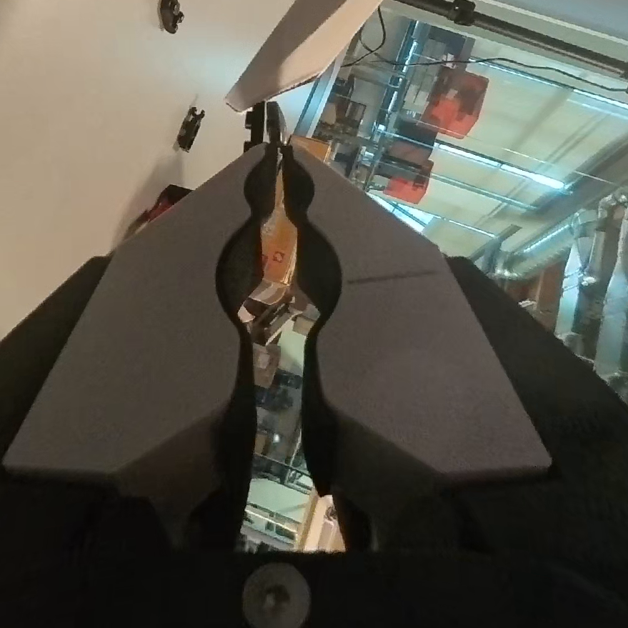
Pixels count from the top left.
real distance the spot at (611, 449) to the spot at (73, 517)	6.0 cm.
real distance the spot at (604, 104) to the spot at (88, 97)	518.1 cm.
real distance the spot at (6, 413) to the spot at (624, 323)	434.7 cm.
